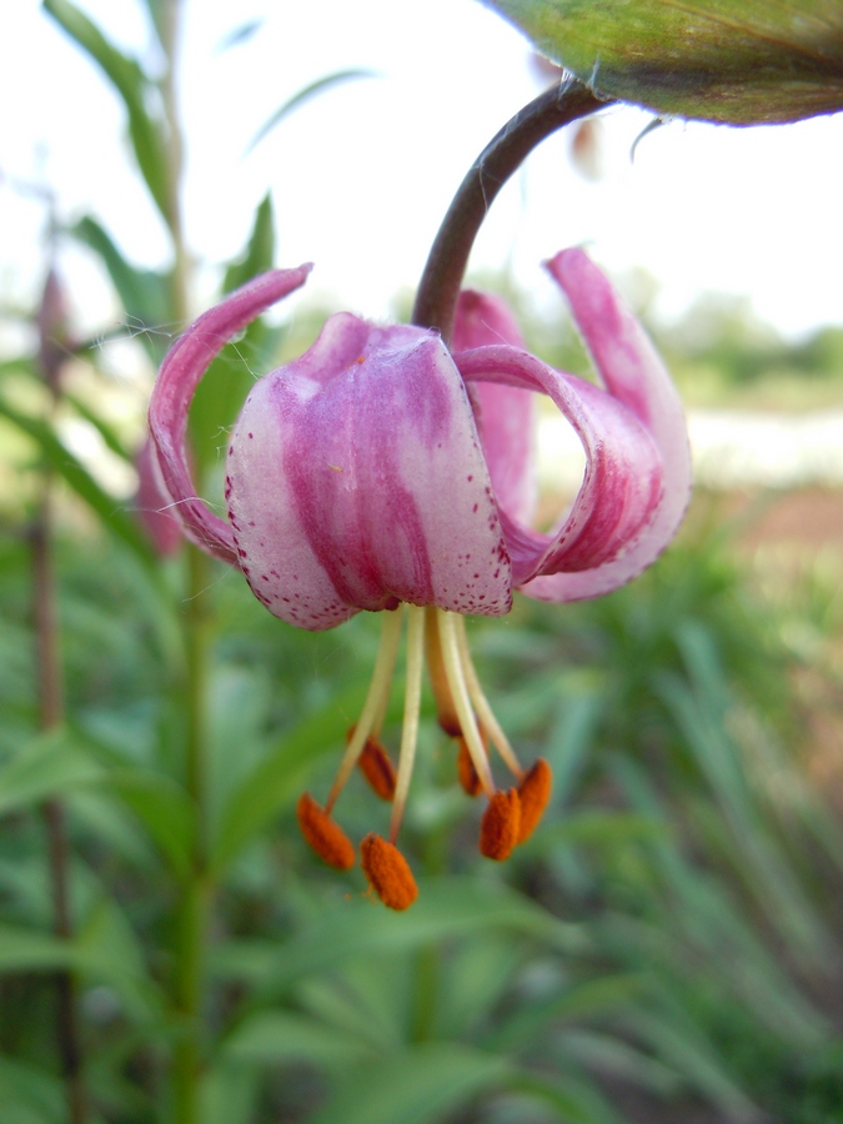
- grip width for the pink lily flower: 3.8 centimetres.
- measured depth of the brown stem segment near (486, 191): 8.6 centimetres.
